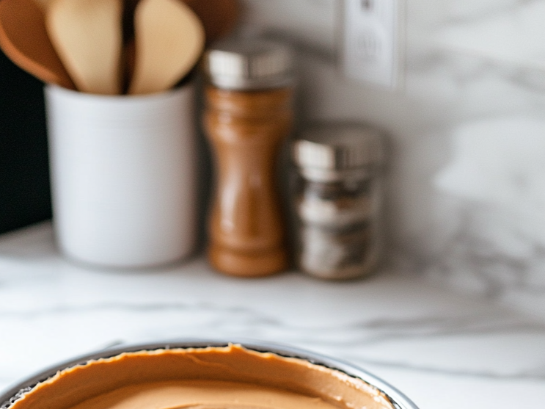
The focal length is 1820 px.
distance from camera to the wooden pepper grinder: 1.31 m.
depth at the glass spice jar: 1.28 m.
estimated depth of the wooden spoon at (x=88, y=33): 1.29 m.
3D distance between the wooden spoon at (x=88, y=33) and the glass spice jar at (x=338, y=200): 0.21 m.
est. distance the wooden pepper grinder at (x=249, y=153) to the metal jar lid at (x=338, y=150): 0.08 m.
